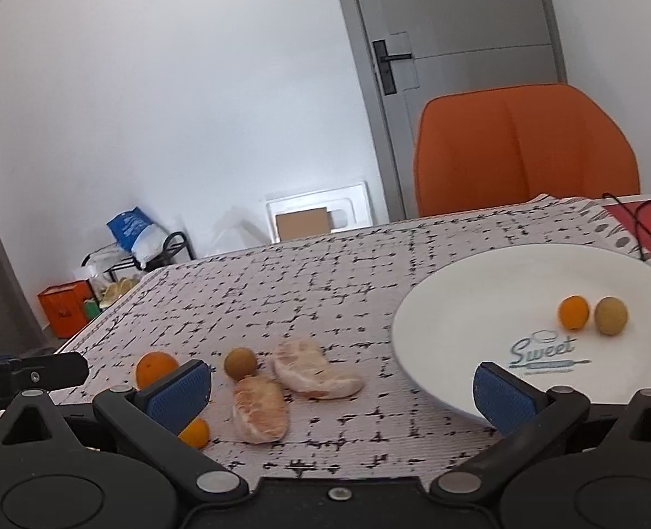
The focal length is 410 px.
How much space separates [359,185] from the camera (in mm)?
1766

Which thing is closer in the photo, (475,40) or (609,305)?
(609,305)

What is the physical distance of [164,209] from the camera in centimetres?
200.5

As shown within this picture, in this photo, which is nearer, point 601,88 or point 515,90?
point 515,90

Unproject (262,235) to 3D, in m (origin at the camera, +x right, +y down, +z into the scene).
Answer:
(-0.299, -0.137, 1.950)

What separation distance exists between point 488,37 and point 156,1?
1.52 m

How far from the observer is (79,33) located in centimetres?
165.3

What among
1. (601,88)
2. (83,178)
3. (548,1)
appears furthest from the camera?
(83,178)

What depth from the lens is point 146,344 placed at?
403 mm

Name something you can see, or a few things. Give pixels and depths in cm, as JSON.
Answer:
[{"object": "white plate", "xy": [466, 288], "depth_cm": 31.4}]

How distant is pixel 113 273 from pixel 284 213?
1.02 meters

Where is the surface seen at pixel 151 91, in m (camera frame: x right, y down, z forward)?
(-0.855, -0.839, 1.751)

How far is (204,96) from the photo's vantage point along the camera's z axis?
1728mm

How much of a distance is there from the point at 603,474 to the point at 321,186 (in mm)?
1811

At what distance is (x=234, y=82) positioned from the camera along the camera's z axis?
5.522 feet

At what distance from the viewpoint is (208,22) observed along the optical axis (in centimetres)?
157.8

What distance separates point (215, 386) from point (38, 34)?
253.5cm

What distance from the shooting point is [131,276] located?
6.554 ft
